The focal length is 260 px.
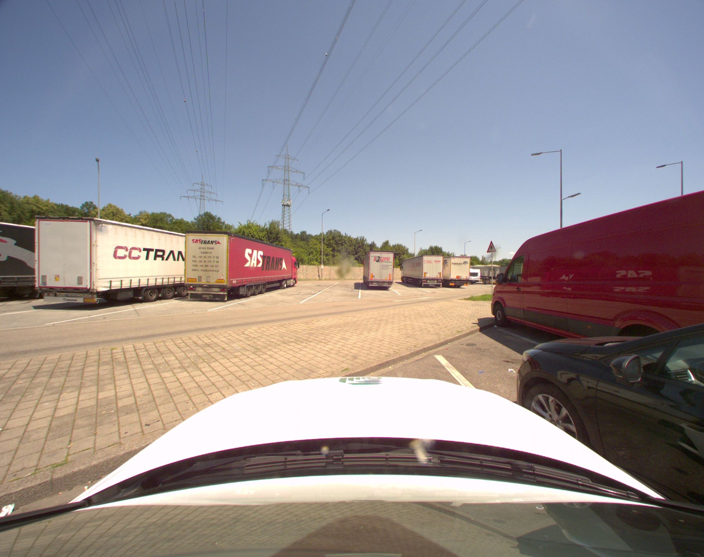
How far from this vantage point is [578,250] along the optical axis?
4.93 metres

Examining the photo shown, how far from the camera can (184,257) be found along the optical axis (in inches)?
582

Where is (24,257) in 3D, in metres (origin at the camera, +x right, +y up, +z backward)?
(-17.79, 1.04, -14.08)

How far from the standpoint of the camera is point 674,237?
3329 millimetres

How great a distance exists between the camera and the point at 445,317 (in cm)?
904

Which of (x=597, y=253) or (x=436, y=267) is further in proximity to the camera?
(x=436, y=267)

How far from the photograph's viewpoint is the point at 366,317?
8.82 metres

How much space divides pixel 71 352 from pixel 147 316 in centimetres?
686

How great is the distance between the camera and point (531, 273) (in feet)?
21.0

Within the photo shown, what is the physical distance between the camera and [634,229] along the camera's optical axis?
3872 mm

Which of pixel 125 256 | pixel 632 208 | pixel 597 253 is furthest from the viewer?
pixel 125 256

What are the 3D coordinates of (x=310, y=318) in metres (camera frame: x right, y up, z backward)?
(-1.67, -1.46, -9.50)

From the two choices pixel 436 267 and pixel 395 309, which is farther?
pixel 436 267

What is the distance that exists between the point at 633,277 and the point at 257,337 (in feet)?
22.5

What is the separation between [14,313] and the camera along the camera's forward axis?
10681mm

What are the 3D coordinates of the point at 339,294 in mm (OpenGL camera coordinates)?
(-1415, -1415, -21635)

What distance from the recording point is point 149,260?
47.1ft

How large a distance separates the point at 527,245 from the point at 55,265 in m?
18.2

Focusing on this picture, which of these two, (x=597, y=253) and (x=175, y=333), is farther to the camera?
(x=175, y=333)

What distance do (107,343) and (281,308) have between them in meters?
7.07

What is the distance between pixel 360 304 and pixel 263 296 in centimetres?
845

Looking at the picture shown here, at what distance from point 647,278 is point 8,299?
26.4 metres

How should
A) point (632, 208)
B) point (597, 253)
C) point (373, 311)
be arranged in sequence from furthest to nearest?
1. point (373, 311)
2. point (597, 253)
3. point (632, 208)
